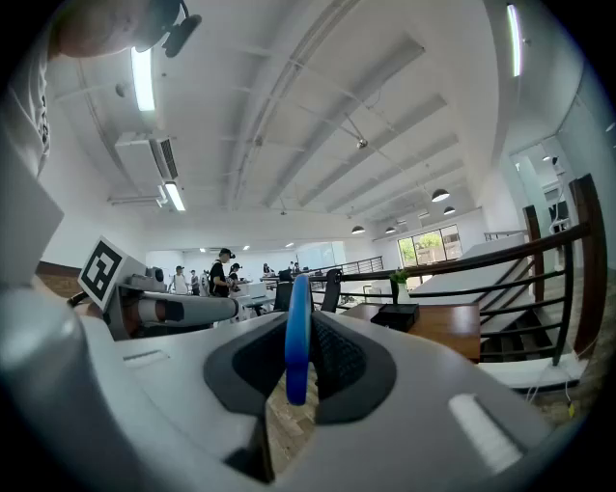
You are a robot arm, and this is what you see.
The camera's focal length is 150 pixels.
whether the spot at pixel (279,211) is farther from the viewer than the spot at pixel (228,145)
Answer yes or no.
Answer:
Yes
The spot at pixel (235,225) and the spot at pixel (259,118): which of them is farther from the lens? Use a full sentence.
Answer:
Between the spot at pixel (259,118) and the spot at pixel (235,225), the one that lies farther from the camera is the spot at pixel (235,225).
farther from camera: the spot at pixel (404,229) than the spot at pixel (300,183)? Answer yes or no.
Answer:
Yes
